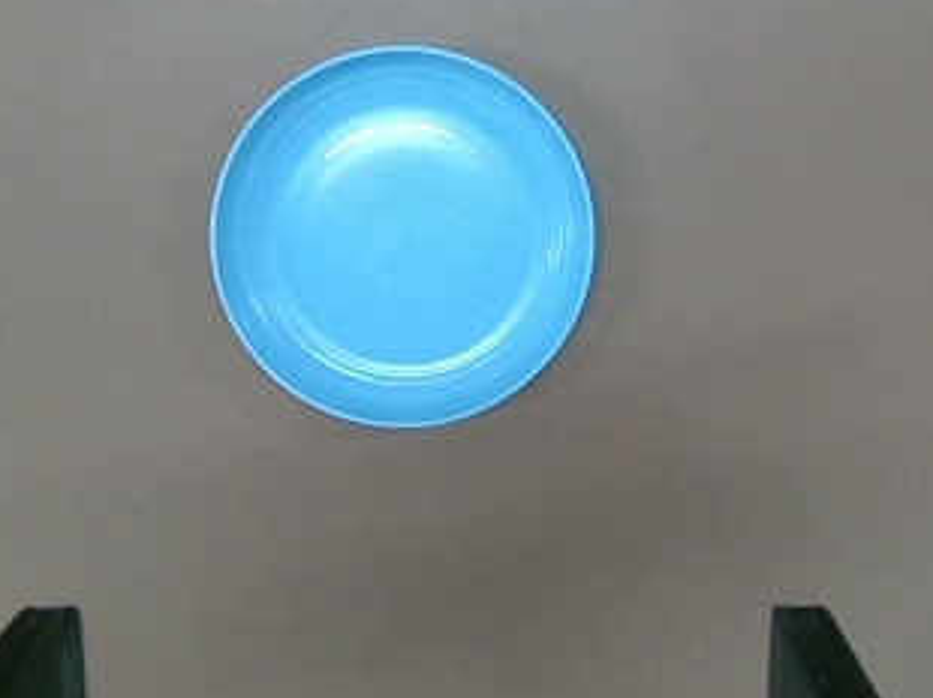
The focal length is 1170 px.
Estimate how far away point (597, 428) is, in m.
0.635
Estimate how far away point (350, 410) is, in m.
0.611
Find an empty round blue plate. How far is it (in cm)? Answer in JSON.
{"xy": [407, 236], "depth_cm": 61.8}
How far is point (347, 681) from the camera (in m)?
0.640
